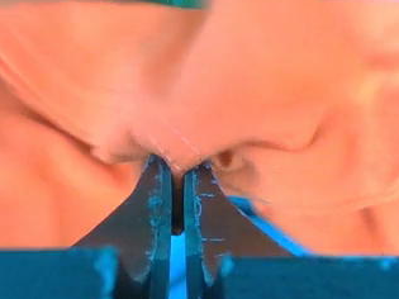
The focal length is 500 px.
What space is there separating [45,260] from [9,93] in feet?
0.466

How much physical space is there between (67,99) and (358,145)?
0.111 meters

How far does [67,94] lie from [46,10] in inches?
1.24

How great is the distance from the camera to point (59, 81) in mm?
162

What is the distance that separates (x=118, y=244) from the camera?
81 millimetres

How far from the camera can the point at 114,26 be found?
16.9 cm

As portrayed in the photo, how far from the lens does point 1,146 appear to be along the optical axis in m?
0.160

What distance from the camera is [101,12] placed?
17.0 cm

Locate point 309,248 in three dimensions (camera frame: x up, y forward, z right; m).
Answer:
(-0.036, 0.182, 0.040)

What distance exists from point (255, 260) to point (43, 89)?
0.142 m

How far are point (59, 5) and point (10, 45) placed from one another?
22 millimetres

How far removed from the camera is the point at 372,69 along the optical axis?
20.5 centimetres

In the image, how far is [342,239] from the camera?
186 millimetres

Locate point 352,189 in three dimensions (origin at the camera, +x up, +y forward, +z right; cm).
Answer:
(-1.5, 18.6, 5.7)

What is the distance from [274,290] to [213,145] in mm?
102

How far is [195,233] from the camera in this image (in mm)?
87

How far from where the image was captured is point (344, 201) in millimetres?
186

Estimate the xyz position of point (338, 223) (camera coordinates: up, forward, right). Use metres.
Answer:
(-0.027, 0.186, 0.052)
